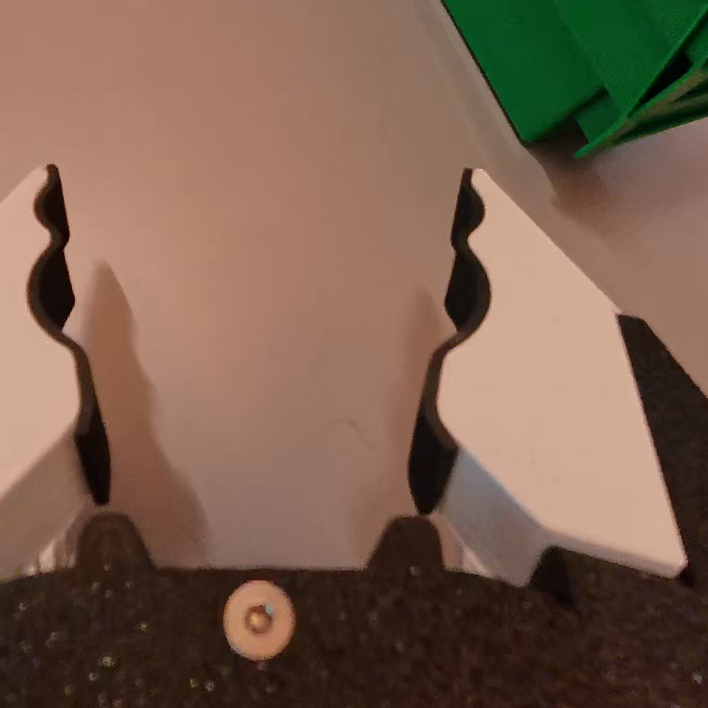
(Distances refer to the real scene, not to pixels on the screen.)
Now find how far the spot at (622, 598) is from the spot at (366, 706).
About 1.1 inches.
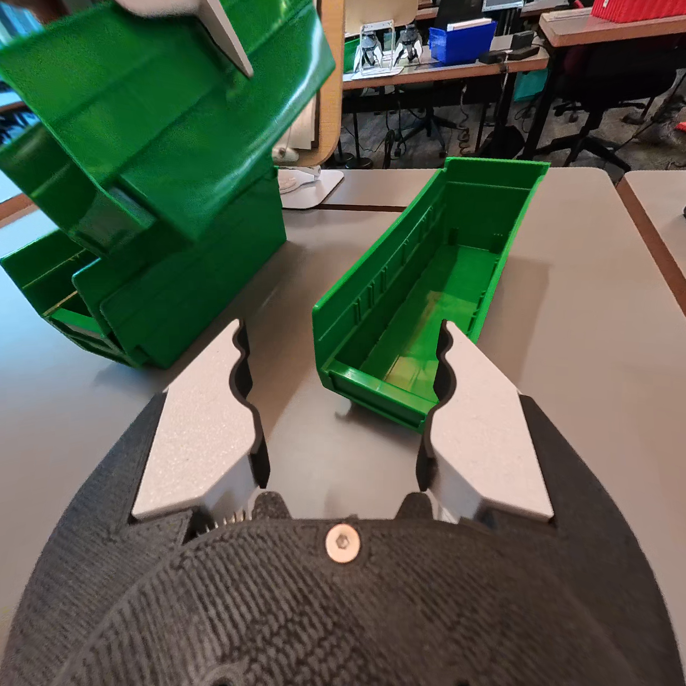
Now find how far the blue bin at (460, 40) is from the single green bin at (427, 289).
About 60.4 inches.
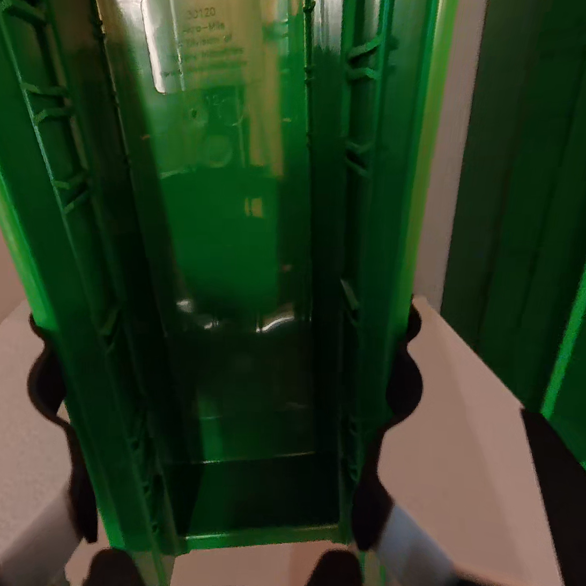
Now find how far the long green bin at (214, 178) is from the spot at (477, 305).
About 5.4 inches.
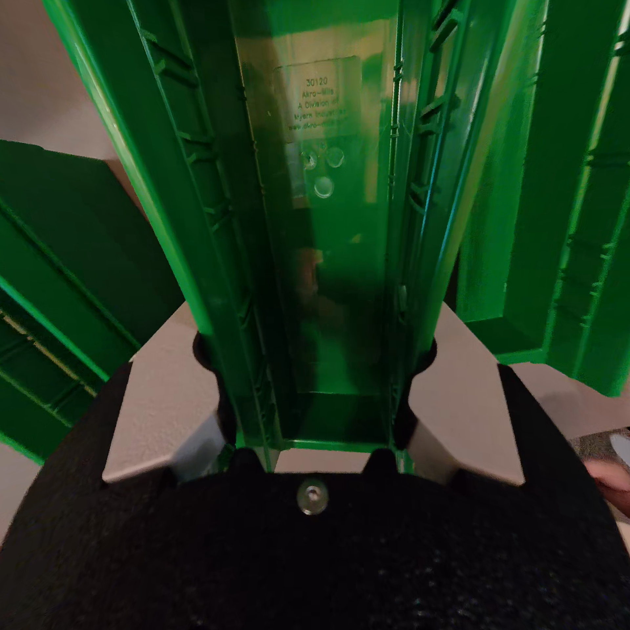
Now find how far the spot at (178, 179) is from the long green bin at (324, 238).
About 3.6 inches.
